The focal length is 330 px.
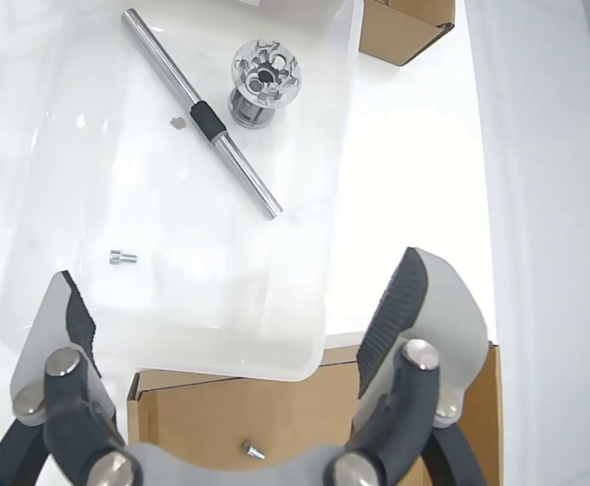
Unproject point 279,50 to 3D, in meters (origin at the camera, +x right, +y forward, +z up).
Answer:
(-0.013, 0.263, 0.157)

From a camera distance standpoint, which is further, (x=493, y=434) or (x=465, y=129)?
(x=465, y=129)

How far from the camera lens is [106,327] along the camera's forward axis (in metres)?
0.26

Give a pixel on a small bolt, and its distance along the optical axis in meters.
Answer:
(121,258), 0.261 meters

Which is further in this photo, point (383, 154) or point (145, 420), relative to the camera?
point (383, 154)

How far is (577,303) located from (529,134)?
1.986ft

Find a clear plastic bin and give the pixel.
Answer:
[321, 261]

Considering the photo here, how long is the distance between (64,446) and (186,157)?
0.856 ft

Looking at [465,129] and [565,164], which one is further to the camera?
[565,164]

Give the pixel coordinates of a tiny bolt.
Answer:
(252, 450)

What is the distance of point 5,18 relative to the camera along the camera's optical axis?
0.769 feet

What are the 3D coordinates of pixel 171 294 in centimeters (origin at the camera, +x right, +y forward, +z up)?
(-10.7, 27.5, -4.7)

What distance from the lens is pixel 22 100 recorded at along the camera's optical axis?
239mm

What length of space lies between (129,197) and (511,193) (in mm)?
1203

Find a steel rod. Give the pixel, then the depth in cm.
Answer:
[201, 112], 27.7 cm

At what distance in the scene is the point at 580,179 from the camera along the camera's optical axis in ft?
4.05

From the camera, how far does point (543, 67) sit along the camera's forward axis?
1.21 metres

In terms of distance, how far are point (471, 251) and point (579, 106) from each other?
1336 millimetres

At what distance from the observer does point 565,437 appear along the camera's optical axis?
1163 mm

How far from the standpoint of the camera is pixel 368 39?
1.101ft

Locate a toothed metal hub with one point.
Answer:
(264, 81)

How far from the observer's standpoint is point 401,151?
1.196 feet
